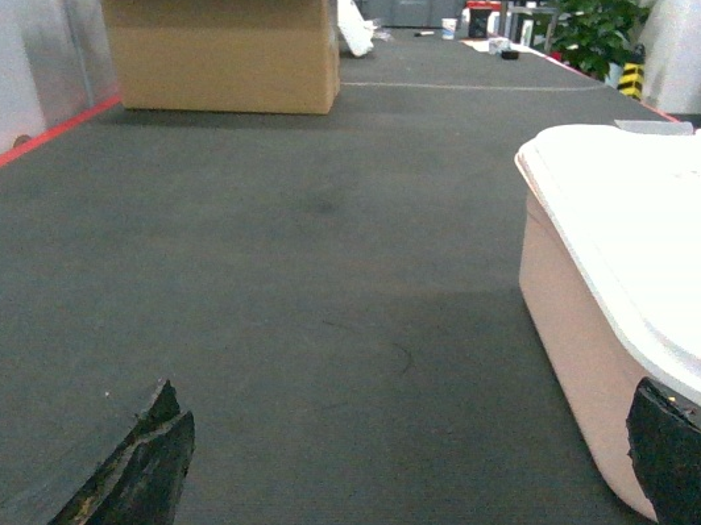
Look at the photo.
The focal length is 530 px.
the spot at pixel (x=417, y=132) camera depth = 1052 mm
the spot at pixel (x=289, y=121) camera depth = 1109 mm
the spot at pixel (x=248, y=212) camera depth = 710 mm
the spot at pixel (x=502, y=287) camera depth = 538 mm
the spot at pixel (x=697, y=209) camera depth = 322 mm
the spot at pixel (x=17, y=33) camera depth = 990 mm
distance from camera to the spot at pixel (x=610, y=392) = 296 mm
